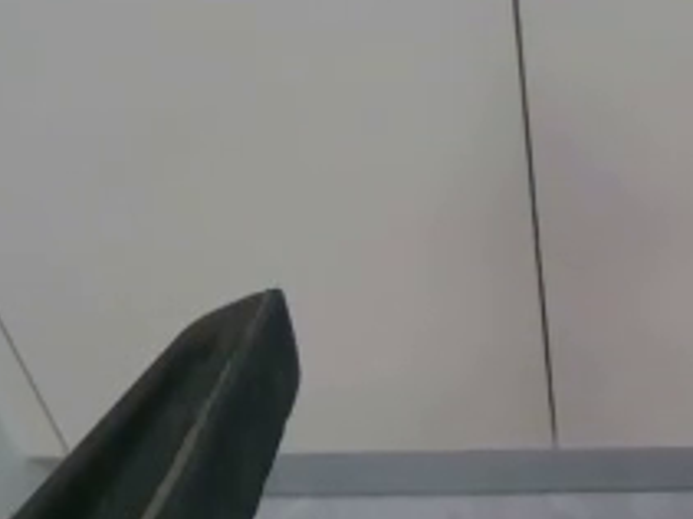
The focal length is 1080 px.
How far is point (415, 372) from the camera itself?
86.3 cm

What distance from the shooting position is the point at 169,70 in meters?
0.73

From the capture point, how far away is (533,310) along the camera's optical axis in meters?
0.80

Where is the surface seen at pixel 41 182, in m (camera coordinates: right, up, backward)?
(-0.198, 0.050, -0.804)

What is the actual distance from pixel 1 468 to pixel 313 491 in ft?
0.84

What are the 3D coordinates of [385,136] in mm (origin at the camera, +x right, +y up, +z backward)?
(30, 82, -736)

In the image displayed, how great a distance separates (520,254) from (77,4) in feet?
1.05

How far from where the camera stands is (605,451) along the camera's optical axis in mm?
922

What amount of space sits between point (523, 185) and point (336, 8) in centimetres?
16.8

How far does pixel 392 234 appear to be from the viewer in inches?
30.85

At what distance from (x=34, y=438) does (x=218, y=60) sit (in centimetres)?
40.2

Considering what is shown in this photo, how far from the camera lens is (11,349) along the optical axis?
0.91m

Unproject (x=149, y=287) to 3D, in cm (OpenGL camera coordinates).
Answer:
(-13.8, -2.2, -84.7)

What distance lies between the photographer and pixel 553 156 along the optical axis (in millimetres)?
723

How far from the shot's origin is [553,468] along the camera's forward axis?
93.7 cm

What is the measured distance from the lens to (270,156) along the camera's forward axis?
2.498ft

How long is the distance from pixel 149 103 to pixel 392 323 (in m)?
0.23

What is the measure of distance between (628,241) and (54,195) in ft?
1.31
